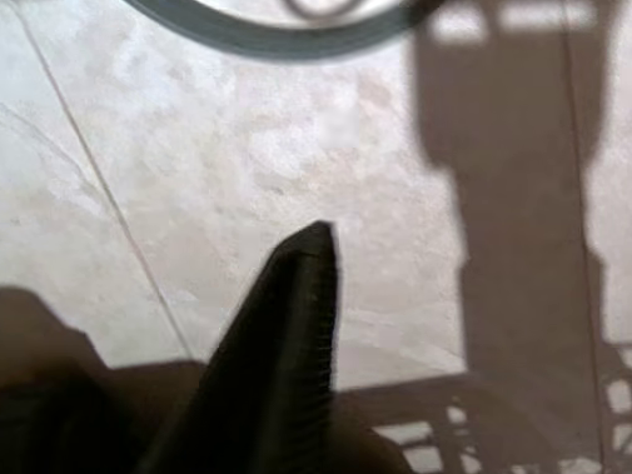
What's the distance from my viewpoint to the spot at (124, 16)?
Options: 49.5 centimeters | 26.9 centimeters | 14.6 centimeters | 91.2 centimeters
49.5 centimeters

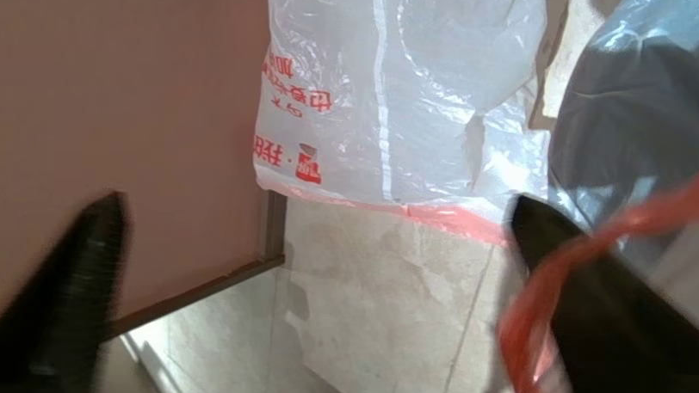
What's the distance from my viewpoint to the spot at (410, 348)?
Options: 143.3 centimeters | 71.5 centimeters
71.5 centimeters

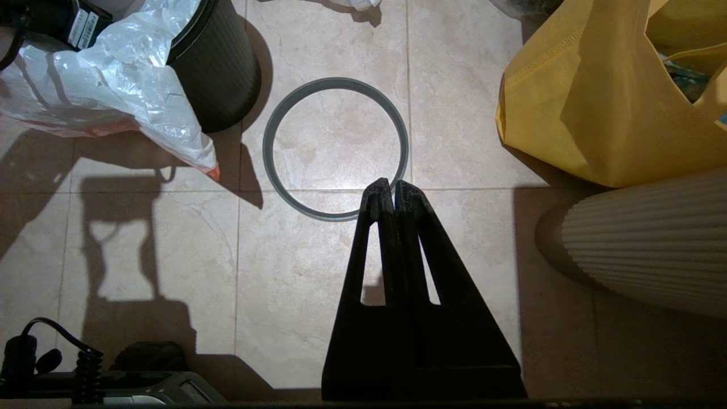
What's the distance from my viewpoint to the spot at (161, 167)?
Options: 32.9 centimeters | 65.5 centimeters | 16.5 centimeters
65.5 centimeters

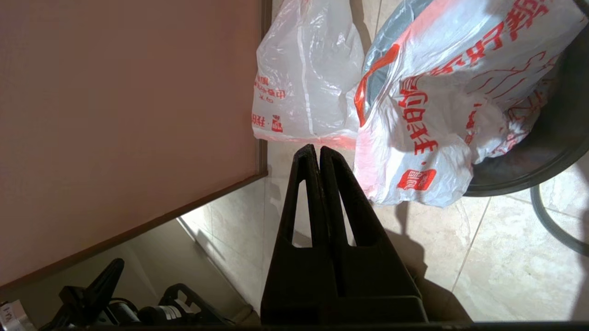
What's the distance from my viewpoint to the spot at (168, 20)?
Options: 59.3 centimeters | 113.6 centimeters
59.3 centimeters

